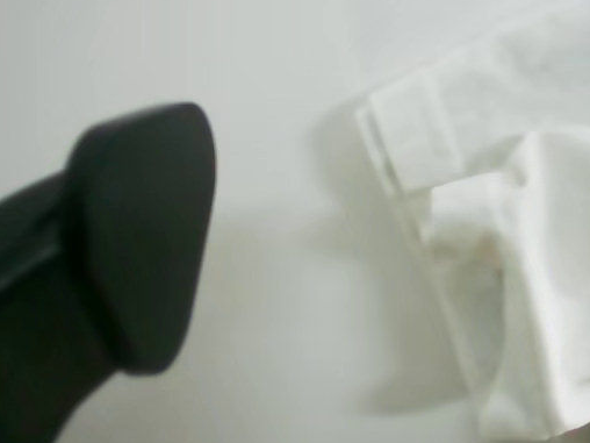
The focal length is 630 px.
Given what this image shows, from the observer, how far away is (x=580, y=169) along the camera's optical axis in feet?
0.561

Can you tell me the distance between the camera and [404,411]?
23.0cm

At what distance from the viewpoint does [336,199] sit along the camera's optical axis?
0.228 meters

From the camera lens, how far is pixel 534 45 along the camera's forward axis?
18.6 centimetres

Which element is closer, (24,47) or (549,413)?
(549,413)

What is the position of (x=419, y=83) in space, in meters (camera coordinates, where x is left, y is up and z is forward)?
(-0.041, 0.046, 0.203)

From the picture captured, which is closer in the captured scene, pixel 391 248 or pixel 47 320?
pixel 47 320

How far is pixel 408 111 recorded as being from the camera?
0.206 metres

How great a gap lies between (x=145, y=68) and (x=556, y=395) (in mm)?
190

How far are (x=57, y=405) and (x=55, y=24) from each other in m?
0.226

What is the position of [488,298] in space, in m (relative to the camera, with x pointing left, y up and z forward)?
(-0.060, -0.024, 0.191)

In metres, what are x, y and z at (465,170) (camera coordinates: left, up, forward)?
(-0.056, 0.017, 0.201)

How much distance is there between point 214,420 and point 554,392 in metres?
0.150

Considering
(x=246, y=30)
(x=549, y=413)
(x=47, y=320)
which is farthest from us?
(x=246, y=30)

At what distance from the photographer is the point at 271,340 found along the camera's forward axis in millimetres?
251

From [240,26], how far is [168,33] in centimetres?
3.1

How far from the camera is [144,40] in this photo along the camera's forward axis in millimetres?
255

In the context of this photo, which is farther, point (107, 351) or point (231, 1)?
point (231, 1)

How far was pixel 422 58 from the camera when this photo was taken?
20.5 cm

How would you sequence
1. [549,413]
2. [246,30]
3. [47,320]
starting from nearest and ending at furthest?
[47,320] → [549,413] → [246,30]

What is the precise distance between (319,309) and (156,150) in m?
0.153

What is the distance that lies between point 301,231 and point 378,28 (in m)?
0.078

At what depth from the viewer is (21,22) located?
0.283m
